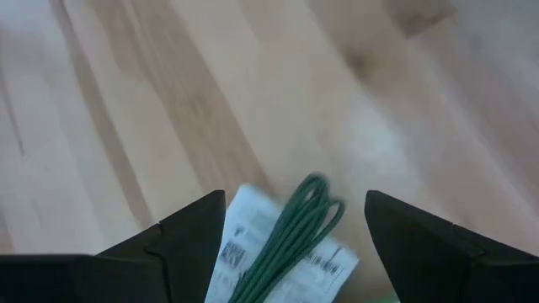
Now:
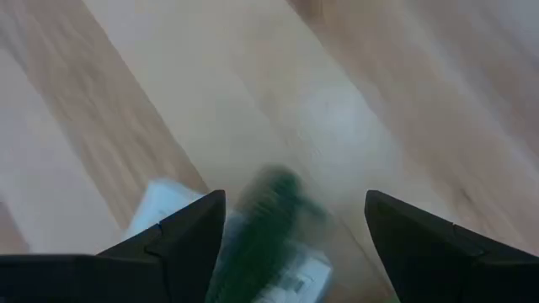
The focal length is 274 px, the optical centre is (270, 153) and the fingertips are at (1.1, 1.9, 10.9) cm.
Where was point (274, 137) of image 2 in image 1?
[323, 158]
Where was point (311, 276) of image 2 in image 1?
[341, 264]
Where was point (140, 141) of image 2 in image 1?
[231, 155]
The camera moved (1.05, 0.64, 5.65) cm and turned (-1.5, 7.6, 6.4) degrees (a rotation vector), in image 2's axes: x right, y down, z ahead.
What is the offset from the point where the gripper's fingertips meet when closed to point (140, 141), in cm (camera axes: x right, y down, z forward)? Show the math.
Same point in image 1: (231, 155)
Lens distortion: small
With the camera's turn undone = (231, 155) rotated by (1.5, -7.6, -6.4) degrees = (193, 154)
Shift in x = 193 - 140 = 53 px
Pixels from centre = 193 - 270 = -77 px
Depth = (focal length × move right - pixels from centre × move ahead) / shift = (274 × 1.05 - (-77) × 5.65) / 53 = (287.7 - (-435.05)) / 53 = 722.75 / 53 = 13.6 cm
Right of the camera = (x - centre x) × depth / focal length = (140 - 270) × 13.6 / 274 = -6.5 cm
Down from the camera = (y - centre y) × depth / focal length = (141 - 153) × 13.6 / 274 = -0.6 cm
Offset = (right, down, depth) - fingertips = (-6.5, -0.6, 13.6) - (1.1, 1.9, 10.9) = (-7.6, -2.5, 2.7) cm
Between the fingers? no
